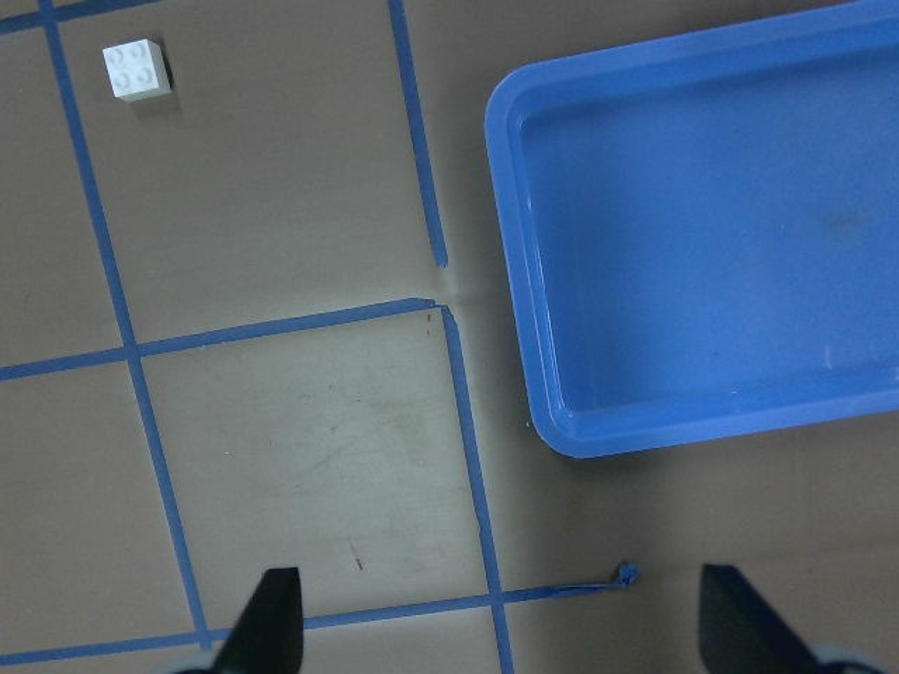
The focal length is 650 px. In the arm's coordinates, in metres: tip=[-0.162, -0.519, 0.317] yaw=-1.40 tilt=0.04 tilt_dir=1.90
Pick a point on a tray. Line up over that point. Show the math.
Tray: at (697, 183)
Going straight down, the gripper lands at: (489, 364)
Gap right in the picture ~ 0.147 m
Gap up in the picture ~ 0.127 m
Picture right, in the arm's axes = (cos(yaw), sin(yaw)) = (cos(-1.40), sin(-1.40)) = (0.170, -0.985)
Picture up, in the arm's axes = (-sin(yaw), cos(yaw)) = (0.985, 0.170)
Move = gap right * picture right + gap up * picture up = 0.147 * (0.170, -0.985) + 0.127 * (0.985, 0.170) = (0.150, -0.123) m
Goal = tip + move = (-0.162, -0.519) + (0.150, -0.123) = (-0.012, -0.642) m
Distance to move = sqrt(0.150**2 + (-0.123)**2) = 0.194 m
Lined up to begin with (within 0.02 m)? 0.194 >= 0.02, so no
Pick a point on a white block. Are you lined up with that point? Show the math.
White block: at (135, 66)
Going straight down, the gripper lands at: (489, 364)
Gap right in the picture ~ -0.236 m
Gap up in the picture ~ 0.213 m
Picture right, in the arm's axes = (cos(yaw), sin(yaw)) = (cos(-1.40), sin(-1.40)) = (0.170, -0.985)
Picture up, in the arm's axes = (-sin(yaw), cos(yaw)) = (0.985, 0.170)
Move = gap right * picture right + gap up * picture up = -0.236 * (0.170, -0.985) + 0.213 * (0.985, 0.170) = (0.170, 0.269) m
Goal = tip + move = (-0.162, -0.519) + (0.170, 0.269) = (0.008, -0.250) m
Distance to move = sqrt(0.170**2 + 0.269**2) = 0.318 m
Lined up (within 0.02 m)? 0.318 >= 0.02, so no
